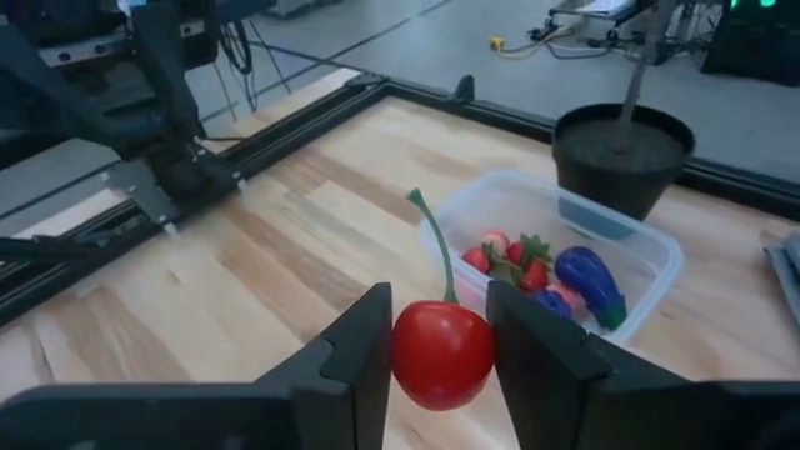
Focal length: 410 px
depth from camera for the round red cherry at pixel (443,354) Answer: 89 mm, roughly.
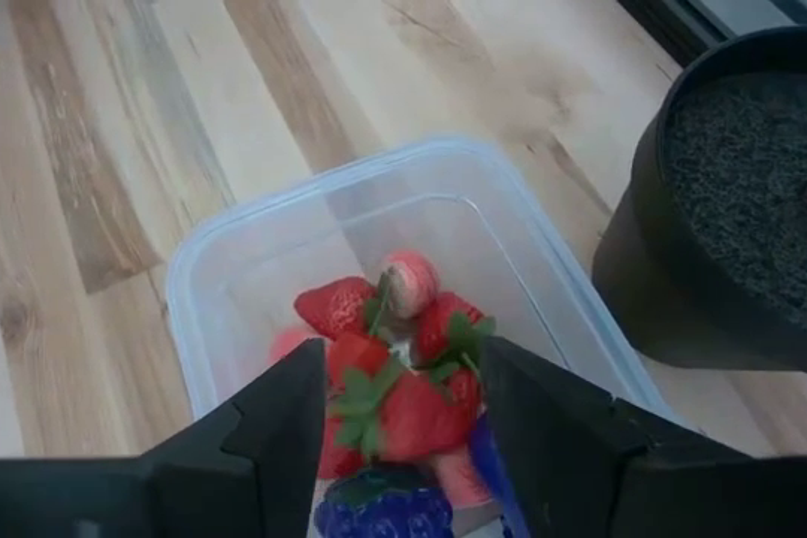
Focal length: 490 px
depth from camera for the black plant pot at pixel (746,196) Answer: 163 mm, roughly.
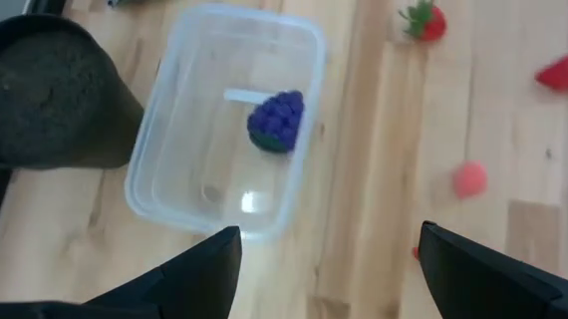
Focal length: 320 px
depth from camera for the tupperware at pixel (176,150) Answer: 323 mm, roughly.
